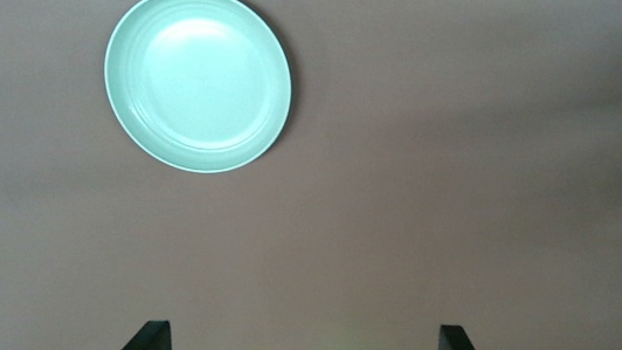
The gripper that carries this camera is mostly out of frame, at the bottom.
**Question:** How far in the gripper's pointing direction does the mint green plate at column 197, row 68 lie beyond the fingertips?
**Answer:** approx. 34.9 cm

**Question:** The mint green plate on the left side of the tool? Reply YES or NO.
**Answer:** YES

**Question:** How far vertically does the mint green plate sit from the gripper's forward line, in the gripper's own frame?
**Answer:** up 15.1 cm

